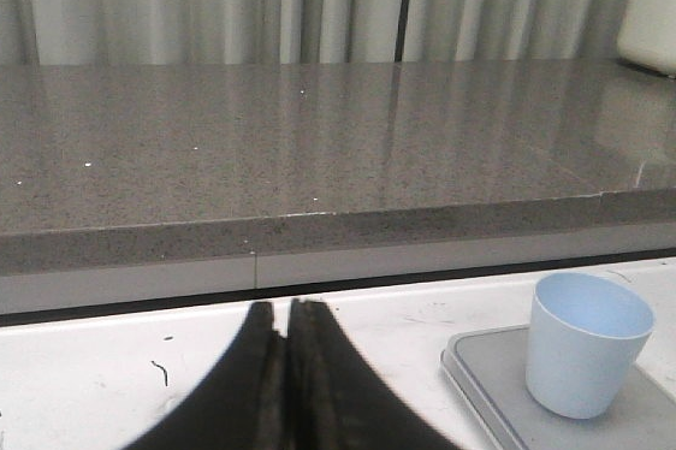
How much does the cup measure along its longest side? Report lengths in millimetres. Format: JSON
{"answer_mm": 102}

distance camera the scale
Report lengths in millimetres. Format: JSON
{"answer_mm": 424}

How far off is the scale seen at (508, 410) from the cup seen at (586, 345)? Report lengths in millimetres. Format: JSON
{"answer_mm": 80}

